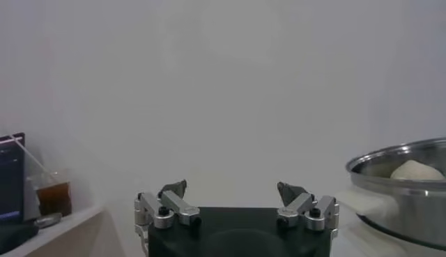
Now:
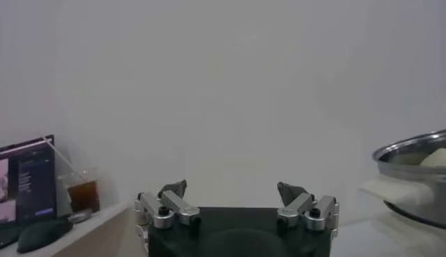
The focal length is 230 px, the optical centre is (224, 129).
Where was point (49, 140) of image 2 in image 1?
[18, 139]
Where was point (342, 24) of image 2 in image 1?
[324, 34]
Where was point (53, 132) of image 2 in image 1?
[24, 130]
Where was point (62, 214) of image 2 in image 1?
[29, 217]
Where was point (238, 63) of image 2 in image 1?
[221, 67]
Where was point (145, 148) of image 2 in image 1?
[123, 150]
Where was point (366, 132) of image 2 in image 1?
[344, 141]
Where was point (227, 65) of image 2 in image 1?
[210, 69]
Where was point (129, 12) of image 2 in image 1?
[112, 9]
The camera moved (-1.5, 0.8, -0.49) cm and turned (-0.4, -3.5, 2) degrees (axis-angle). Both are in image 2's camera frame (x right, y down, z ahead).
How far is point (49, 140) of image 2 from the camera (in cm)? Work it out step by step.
Same point in image 1: (18, 139)
Lens distortion: small
Without the rotation = (18, 139) rotated by (0.4, 3.5, -2) degrees = (43, 144)
Parallax in x = 43 - 49 = -6 px, too small to triangulate
Estimated depth: about 67.6 cm
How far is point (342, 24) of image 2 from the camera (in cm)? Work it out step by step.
Same point in image 1: (324, 34)
Lens distortion: small
Without the rotation = (324, 34) rotated by (0.4, 3.5, -2) degrees = (338, 26)
Parallax in x = 338 - 342 = -4 px, too small to triangulate
Estimated depth: about 61.6 cm
